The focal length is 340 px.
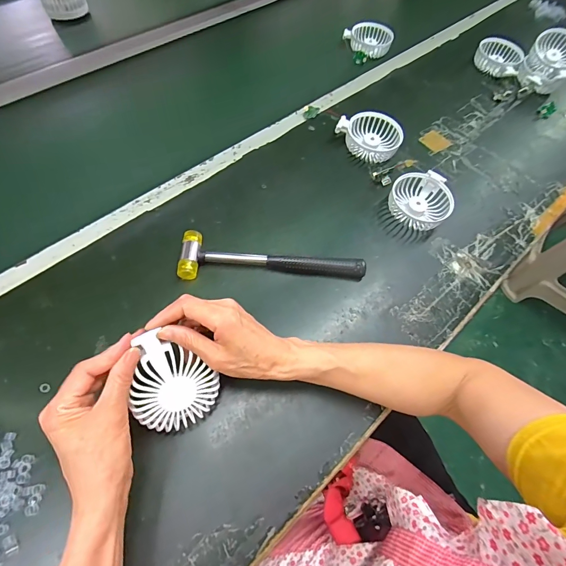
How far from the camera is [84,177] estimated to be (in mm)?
853

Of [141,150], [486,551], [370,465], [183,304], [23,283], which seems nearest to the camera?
[486,551]

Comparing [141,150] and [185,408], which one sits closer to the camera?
[185,408]

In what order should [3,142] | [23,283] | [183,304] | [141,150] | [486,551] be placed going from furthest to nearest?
1. [141,150]
2. [3,142]
3. [23,283]
4. [183,304]
5. [486,551]

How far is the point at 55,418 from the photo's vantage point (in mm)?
267

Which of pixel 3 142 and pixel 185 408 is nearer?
pixel 185 408

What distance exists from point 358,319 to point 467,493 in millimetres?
322

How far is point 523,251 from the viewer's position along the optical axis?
505 mm

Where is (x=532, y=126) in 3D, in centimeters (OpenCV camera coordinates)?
(48.2, -30.3, 66.2)

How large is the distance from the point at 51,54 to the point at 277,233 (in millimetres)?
866

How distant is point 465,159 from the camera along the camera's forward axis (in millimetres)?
589

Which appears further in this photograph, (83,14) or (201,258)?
(83,14)

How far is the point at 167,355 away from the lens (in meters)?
0.317

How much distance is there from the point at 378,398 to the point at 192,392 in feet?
0.632

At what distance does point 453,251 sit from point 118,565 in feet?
1.687

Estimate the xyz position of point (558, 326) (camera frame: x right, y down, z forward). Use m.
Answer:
(0.930, 0.147, 1.155)

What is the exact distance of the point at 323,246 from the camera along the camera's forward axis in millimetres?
479

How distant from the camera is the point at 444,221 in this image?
1.638 feet

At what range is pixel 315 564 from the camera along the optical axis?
389 mm

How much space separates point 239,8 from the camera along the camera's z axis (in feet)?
2.691

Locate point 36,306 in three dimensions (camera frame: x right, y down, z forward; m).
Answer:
(-0.288, 0.027, 0.399)

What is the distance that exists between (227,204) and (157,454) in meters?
0.326

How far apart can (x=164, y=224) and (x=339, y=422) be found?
0.333 m
